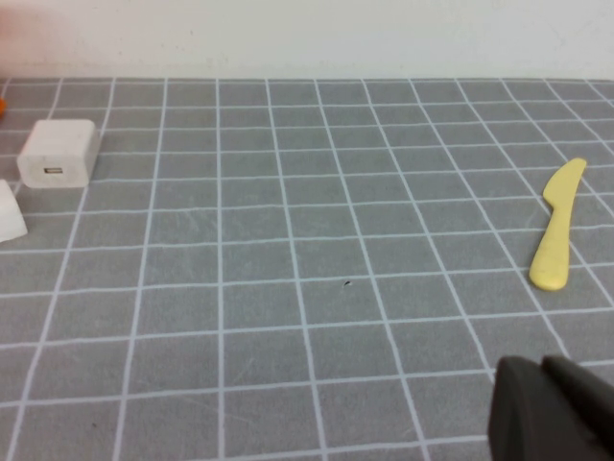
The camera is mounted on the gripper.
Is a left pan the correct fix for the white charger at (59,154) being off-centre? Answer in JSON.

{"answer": "yes"}

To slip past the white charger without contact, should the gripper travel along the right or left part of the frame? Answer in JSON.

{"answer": "right"}

